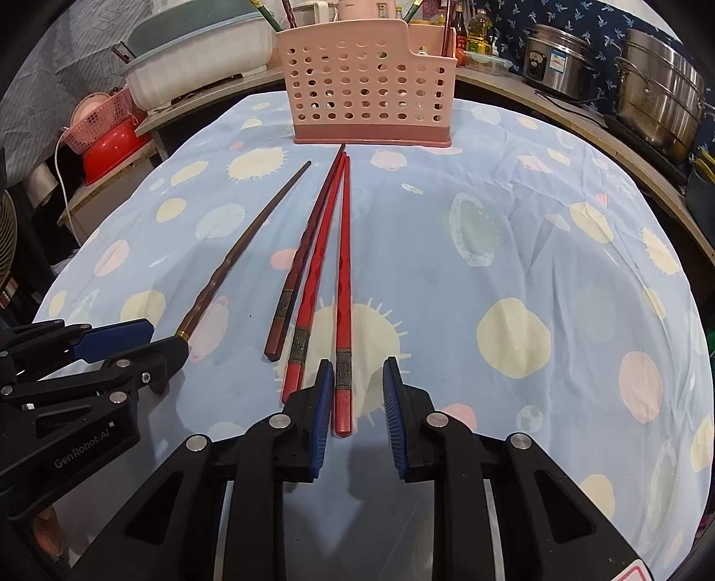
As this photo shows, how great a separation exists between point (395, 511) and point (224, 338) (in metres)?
0.12

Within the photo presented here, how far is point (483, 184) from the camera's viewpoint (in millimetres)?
211

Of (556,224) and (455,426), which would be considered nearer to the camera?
(455,426)

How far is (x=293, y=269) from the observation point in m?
0.16

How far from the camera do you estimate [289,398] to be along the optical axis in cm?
9.3

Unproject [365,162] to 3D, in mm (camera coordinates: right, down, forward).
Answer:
(5, -132, 241)

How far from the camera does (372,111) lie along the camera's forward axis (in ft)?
0.80

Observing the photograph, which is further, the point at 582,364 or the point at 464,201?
the point at 464,201

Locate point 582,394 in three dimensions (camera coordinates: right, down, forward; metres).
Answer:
(0.119, 0.050, 0.106)

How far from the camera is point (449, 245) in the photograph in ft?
0.56

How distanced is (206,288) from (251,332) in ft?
0.17

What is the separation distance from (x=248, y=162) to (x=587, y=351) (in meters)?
0.35

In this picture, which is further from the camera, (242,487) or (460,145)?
(460,145)

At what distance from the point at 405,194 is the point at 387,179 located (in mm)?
26

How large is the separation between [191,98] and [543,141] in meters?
0.73

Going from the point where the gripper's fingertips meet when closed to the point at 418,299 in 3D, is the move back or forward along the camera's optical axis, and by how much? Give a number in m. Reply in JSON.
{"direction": "forward", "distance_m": 0.020}

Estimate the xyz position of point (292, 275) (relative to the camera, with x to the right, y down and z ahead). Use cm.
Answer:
(-3.9, -1.5, 16.0)

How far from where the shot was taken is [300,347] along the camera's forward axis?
0.13 metres

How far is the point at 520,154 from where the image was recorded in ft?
0.81

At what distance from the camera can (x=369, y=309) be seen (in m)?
0.15

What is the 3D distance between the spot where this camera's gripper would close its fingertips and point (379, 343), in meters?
0.02

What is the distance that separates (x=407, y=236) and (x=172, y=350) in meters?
0.16

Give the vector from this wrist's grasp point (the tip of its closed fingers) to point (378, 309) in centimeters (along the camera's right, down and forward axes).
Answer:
(0.9, -3.2, 1.8)

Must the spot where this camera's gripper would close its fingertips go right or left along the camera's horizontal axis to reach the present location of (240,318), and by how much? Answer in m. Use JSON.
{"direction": "left", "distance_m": 0.069}

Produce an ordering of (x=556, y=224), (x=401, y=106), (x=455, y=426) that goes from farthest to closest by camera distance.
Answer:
(x=401, y=106), (x=556, y=224), (x=455, y=426)

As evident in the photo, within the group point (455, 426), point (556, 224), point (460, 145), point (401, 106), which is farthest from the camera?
point (460, 145)

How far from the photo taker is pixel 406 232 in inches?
7.09
